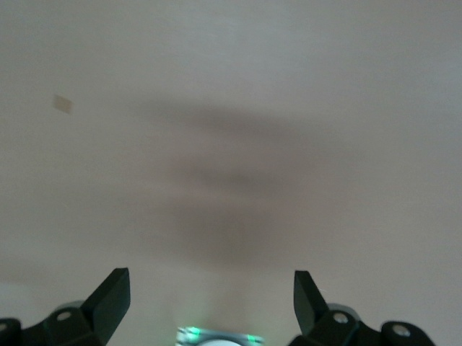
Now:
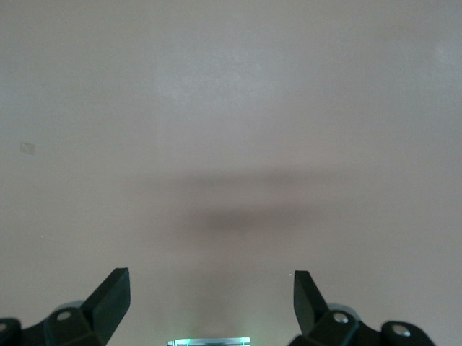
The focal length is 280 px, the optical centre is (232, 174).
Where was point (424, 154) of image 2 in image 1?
out of view
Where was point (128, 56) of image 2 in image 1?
[211, 19]
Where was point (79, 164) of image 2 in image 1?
[122, 136]
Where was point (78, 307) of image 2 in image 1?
on the gripper
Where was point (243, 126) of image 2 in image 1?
[323, 134]
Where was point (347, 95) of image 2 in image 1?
[447, 125]
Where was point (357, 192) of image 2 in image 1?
[417, 226]
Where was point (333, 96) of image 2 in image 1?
[431, 122]
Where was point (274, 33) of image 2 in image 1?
[395, 33]
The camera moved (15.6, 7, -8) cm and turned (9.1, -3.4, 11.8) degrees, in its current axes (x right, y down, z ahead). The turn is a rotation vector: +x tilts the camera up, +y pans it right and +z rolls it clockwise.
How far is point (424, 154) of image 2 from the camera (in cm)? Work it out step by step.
In image 1: out of view, so can't triangulate
Estimated depth ≈ 58.0 cm
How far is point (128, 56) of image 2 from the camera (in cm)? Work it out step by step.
In image 1: (211, 19)
Lens distortion: small
Without the rotation = (211, 19) rotated by (-9.1, 3.4, -11.8) degrees = (204, 78)
Shift in x = 204 − 128 = 76 px
Pixels from centre = 204 − 232 = -28 px
Depth = (focal length × move right − pixels from centre × move ahead) / shift = (280 × 15.6 − (-28) × (-8)) / 76 = (4368 − 224) / 76 = 4144 / 76 = 54.5 cm
